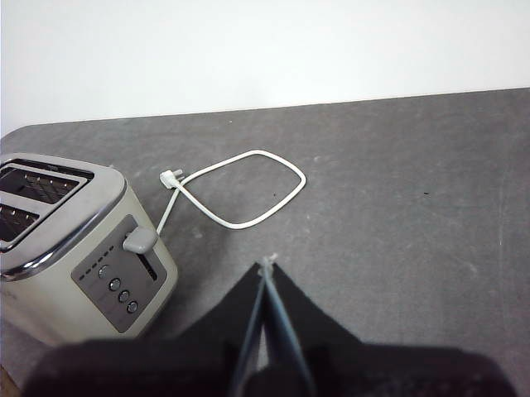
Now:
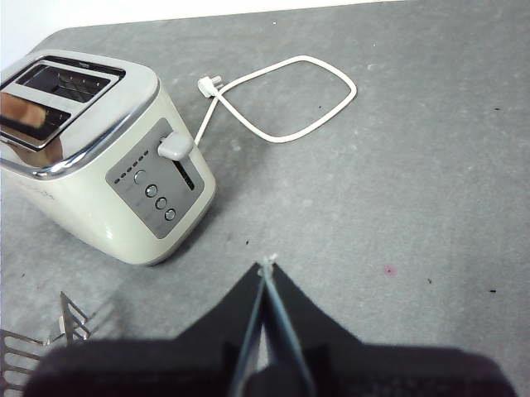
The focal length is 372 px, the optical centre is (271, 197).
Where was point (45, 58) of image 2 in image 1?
[13, 161]
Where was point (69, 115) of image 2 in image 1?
[37, 216]
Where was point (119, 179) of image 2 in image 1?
[84, 275]
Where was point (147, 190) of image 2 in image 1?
[111, 284]
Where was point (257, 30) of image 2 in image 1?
[214, 127]
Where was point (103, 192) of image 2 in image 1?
[67, 289]
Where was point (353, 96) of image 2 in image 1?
[303, 184]
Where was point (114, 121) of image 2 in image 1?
[82, 221]
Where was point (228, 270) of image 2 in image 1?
hidden
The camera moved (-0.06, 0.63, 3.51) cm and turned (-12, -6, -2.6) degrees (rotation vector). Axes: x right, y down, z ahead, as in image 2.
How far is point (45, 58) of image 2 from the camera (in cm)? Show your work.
In image 1: (13, 161)
Lens distortion: small
Without the rotation = (13, 161) rotated by (12, 6, 2.6) degrees = (61, 74)
Disparity in x = 61 - 45 = 16 px
Pixels from centre = 61 - 271 = -210 px
Depth = (focal length * move right - pixels from centre * move ahead) / disparity = (372 * (-0.06) - (-210) * 3.51) / 16 = (-22.32 - (-737.1)) / 16 = 714.78 / 16 = 44.7 cm
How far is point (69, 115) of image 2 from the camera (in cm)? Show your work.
In image 1: (37, 216)
Lens distortion: small
Without the rotation = (37, 216) rotated by (12, 6, 2.6) degrees = (87, 129)
Disparity in x = 87 - 69 = 18 px
Pixels from centre = 87 - 271 = -184 px
Depth = (focal length * move right - pixels from centre * move ahead) / disparity = (372 * (-0.06) - (-184) * 3.51) / 18 = (-22.32 - (-645.84)) / 18 = 623.52 / 18 = 34.6 cm
